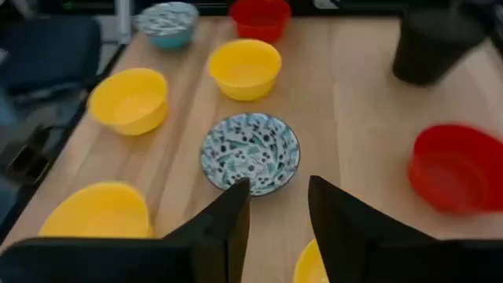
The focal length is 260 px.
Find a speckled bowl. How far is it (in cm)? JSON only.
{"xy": [167, 20], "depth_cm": 51.2}
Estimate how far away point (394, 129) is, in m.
0.37
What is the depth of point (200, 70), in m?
0.48
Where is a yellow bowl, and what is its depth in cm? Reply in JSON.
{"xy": [245, 60], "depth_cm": 45.4}
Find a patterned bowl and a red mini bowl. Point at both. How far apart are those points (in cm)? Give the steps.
Patterned bowl: at (250, 148), depth: about 33.0 cm
Red mini bowl: at (457, 162), depth: about 33.2 cm
Difference across the image: about 27.3 cm
Depth difference = 33.2 - 33.0 = 0.2 cm
Distance = sqrt(difference across the image^2 + depth difference^2) = sqrt(27.3^2 + 0.2^2) = 27.3 cm
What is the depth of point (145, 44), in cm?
54.0
